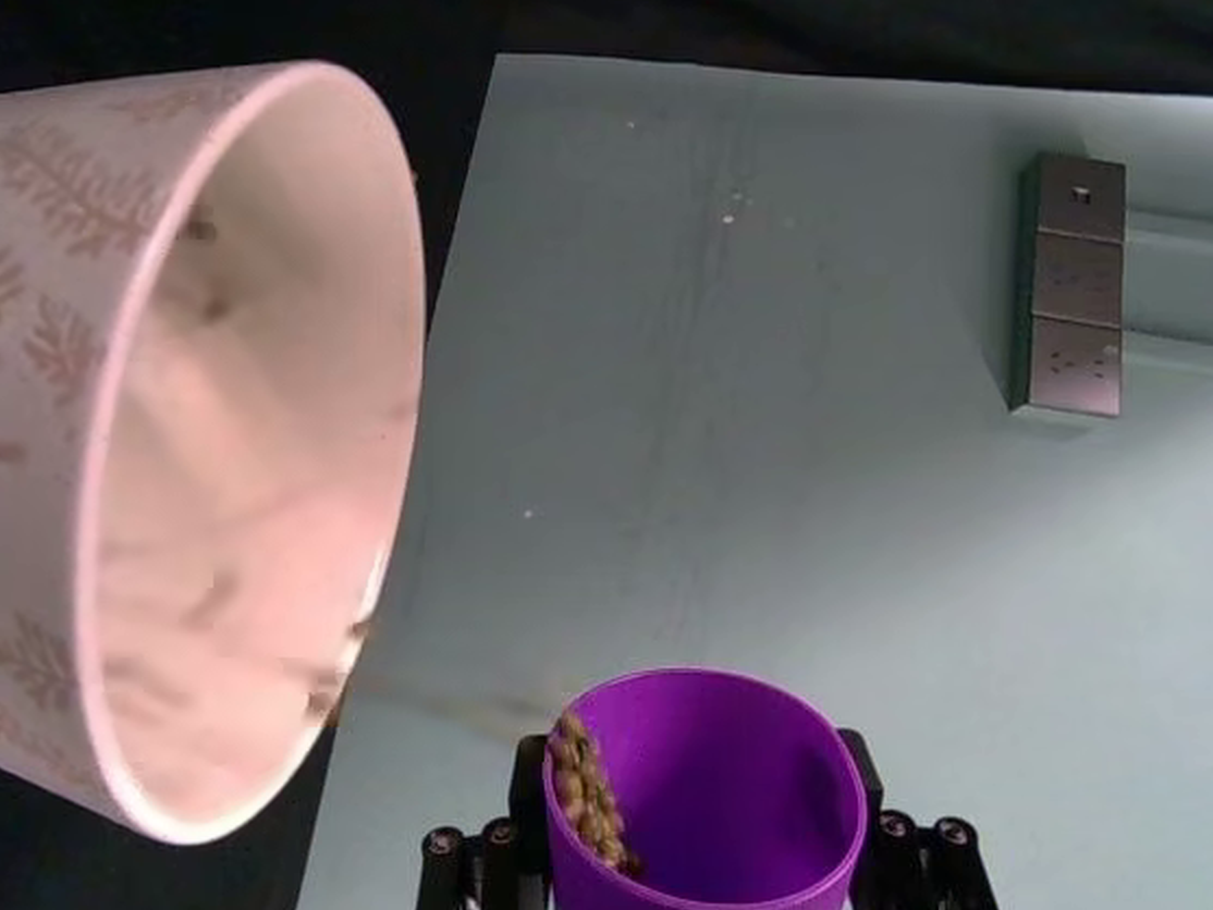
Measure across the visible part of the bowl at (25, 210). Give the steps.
True size ~ 11.2 cm
Edges: (179, 75), (179, 843)
Size in the image = 843 - 75 = 768 px
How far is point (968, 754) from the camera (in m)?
0.734
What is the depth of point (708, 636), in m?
0.751
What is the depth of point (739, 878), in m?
0.159
